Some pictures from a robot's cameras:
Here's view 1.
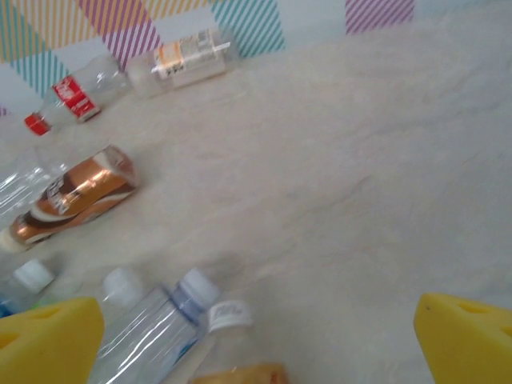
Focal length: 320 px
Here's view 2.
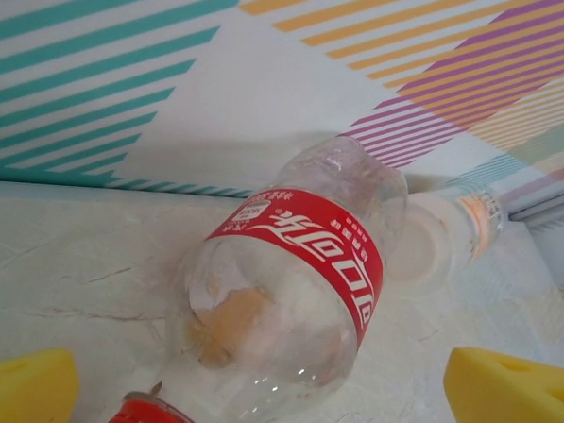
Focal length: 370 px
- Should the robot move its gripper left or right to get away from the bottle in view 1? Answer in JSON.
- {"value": "right"}
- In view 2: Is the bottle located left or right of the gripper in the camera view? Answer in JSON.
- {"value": "right"}
